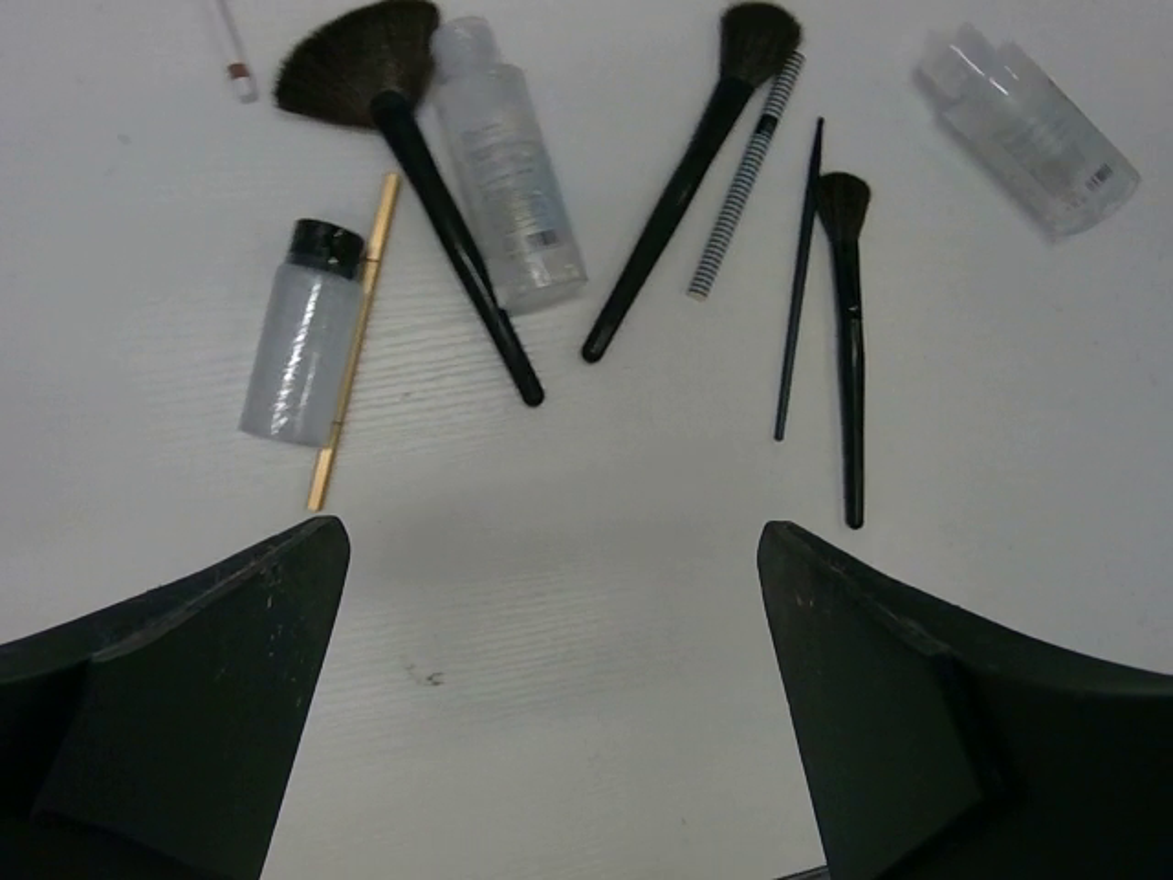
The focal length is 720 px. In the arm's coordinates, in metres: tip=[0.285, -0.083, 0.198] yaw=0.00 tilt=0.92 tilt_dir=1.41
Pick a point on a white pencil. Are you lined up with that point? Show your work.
White pencil: at (230, 44)
Going straight down, the gripper lands at: (490, 495)
Gap right in the picture ~ -0.113 m
Gap up in the picture ~ 0.194 m
Picture right, in the arm's axes = (cos(yaw), sin(yaw)) = (cos(0.00), sin(0.00)) = (1.000, 0.000)
Picture up, in the arm's axes = (-sin(yaw), cos(yaw)) = (0.000, 1.000)
Move = gap right * picture right + gap up * picture up = -0.113 * (1.000, 0.000) + 0.194 * (0.000, 1.000) = (-0.113, 0.194) m
Target = tip + move = (0.285, -0.083) + (-0.113, 0.194) = (0.172, 0.111) m
Length of the move = sqrt((-0.113)**2 + 0.194**2) = 0.225 m
Lined up (within 0.02 m)? 0.225 >= 0.02, so no
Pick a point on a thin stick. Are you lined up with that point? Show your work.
Thin stick: at (380, 230)
Going straight down, the gripper lands at: (490, 495)
Gap right in the picture ~ -0.049 m
Gap up in the picture ~ 0.117 m
Picture right, in the arm's axes = (cos(yaw), sin(yaw)) = (cos(0.00), sin(0.00)) = (1.000, 0.000)
Picture up, in the arm's axes = (-sin(yaw), cos(yaw)) = (0.000, 1.000)
Move = gap right * picture right + gap up * picture up = -0.049 * (1.000, 0.000) + 0.117 * (0.000, 1.000) = (-0.049, 0.117) m
Target = tip + move = (0.285, -0.083) + (-0.049, 0.117) = (0.236, 0.034) m
Length of the move = sqrt((-0.049)**2 + 0.117**2) = 0.127 m
Lined up (within 0.02 m)? 0.127 >= 0.02, so no
